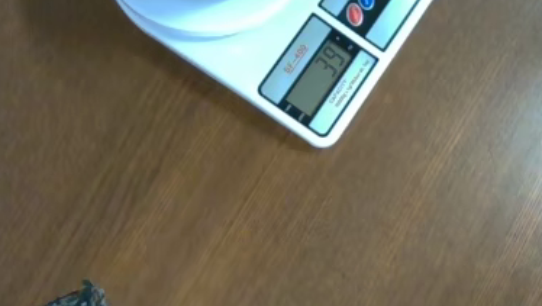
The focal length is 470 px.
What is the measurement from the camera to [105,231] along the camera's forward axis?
330mm

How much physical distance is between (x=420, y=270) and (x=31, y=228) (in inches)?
10.32

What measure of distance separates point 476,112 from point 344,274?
14.7cm

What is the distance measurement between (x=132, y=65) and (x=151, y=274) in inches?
5.74

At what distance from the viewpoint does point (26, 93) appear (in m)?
0.35

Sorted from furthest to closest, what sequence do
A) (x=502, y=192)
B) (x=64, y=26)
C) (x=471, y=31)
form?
(x=64, y=26) > (x=471, y=31) > (x=502, y=192)

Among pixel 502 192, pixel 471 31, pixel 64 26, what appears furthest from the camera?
pixel 64 26

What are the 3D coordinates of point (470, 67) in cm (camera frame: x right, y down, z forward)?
(14.4, -6.2, 32.5)

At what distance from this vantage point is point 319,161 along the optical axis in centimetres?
32.4

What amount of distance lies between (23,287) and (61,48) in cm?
16.6

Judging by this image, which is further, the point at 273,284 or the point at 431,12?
the point at 431,12

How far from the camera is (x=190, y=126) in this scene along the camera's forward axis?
337 millimetres

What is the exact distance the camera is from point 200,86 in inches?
13.45

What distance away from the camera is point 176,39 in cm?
32.3

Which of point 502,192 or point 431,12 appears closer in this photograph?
point 502,192

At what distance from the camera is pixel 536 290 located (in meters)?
0.29

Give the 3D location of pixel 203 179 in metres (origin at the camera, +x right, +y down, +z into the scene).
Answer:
(-0.045, 0.018, 0.330)

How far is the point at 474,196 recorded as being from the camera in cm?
30.9

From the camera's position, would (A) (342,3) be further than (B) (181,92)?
No

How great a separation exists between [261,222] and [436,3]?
20.4cm

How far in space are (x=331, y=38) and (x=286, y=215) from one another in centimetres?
12.4

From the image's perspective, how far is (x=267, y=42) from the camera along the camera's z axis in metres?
0.32

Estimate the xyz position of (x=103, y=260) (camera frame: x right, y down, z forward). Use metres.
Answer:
(-0.109, 0.071, 0.327)
